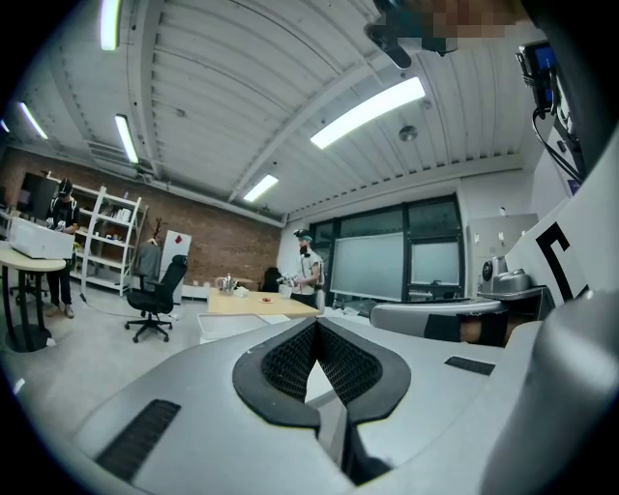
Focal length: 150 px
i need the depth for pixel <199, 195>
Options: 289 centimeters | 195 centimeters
289 centimeters

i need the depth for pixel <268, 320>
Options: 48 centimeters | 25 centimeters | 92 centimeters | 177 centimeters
92 centimeters

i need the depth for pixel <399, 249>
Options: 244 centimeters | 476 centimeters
244 centimeters

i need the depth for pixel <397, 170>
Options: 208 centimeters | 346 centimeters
208 centimeters

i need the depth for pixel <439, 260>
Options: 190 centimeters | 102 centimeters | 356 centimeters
190 centimeters

